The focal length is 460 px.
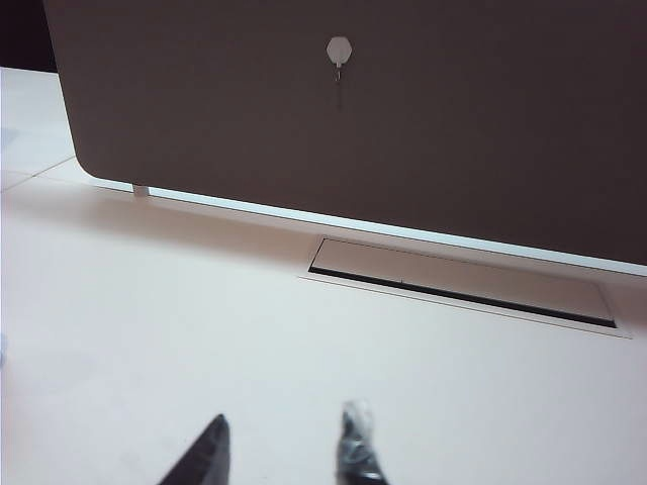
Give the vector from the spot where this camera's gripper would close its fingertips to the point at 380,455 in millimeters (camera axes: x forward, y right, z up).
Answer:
(275, 50, -135)

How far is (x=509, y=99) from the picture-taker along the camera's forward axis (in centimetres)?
54.9

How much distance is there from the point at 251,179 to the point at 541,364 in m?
0.447

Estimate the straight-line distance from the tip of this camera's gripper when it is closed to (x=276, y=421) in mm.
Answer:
320

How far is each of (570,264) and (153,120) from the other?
630mm

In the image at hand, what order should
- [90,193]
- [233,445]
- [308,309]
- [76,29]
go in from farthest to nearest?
[90,193]
[76,29]
[308,309]
[233,445]

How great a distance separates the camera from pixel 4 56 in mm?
1622

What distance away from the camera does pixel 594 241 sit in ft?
2.015

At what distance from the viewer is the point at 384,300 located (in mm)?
550

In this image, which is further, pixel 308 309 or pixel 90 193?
pixel 90 193

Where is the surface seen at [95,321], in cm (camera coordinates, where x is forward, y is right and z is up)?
(48.3, -24.4, -8.5)

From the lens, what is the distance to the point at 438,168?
23.99 inches

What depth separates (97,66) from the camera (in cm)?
64.1

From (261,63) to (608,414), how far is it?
1.787 ft

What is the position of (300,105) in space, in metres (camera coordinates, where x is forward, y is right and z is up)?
(0.609, -0.038, 0.179)

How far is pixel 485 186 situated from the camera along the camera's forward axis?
0.608 m

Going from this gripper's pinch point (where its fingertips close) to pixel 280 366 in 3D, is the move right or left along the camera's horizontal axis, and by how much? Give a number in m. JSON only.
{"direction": "left", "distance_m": 0.039}

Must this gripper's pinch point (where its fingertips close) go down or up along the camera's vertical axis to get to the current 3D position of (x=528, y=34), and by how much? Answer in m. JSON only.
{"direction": "up", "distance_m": 0.266}

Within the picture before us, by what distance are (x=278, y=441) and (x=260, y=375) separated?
2.88 inches

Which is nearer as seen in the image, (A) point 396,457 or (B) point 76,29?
(A) point 396,457

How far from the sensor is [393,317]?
0.523 metres

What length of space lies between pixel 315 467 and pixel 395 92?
0.431m

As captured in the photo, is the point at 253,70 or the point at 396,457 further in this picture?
the point at 253,70

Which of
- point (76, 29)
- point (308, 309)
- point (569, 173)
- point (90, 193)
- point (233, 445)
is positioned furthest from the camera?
point (90, 193)

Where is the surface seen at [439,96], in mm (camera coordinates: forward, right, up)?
(565, 135, 177)

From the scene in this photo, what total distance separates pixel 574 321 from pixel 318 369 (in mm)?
313

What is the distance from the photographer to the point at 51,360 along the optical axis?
1.421 feet
